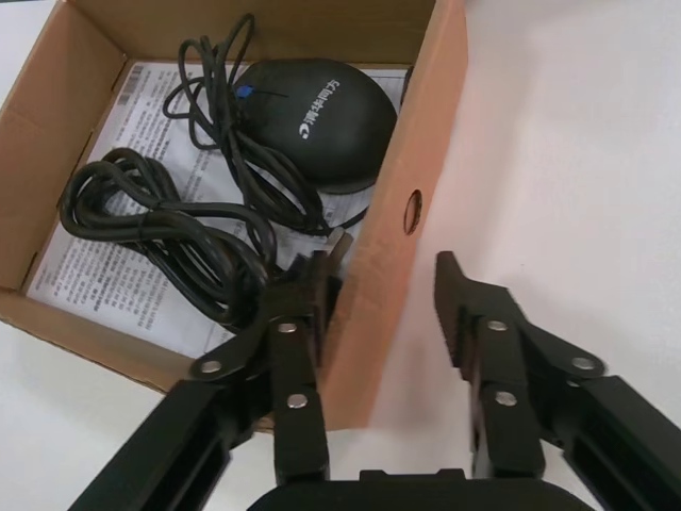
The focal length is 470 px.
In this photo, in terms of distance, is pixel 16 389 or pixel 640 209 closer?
pixel 640 209

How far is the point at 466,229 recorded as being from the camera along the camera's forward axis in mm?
204

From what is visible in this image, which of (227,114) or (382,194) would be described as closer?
(382,194)

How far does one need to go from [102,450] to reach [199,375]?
18.7cm

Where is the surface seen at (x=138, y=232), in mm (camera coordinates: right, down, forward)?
(-97, -11, 226)

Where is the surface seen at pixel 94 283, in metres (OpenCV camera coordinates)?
(-0.143, 0.016, 0.274)

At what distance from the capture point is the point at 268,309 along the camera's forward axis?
0.13m

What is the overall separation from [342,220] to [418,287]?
5.0 centimetres

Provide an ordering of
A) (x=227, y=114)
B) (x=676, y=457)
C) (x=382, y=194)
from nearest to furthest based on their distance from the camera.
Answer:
(x=676, y=457), (x=382, y=194), (x=227, y=114)

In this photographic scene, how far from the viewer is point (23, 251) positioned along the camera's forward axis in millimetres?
286

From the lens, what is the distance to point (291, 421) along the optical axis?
88mm

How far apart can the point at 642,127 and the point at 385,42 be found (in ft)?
0.40

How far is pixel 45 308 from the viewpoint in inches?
10.66

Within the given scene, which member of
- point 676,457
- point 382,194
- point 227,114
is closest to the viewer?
point 676,457

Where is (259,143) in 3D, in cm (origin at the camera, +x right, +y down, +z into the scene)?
(-3.7, -5.2, 21.6)

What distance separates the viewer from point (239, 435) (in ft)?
0.36

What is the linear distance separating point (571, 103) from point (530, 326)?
131 millimetres

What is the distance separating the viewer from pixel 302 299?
13.4 cm

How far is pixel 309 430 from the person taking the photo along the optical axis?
85 millimetres

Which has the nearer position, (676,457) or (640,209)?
(676,457)

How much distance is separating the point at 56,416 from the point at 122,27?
234 millimetres

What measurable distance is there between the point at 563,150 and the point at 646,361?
0.09 metres

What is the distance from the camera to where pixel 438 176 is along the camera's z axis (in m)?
0.21
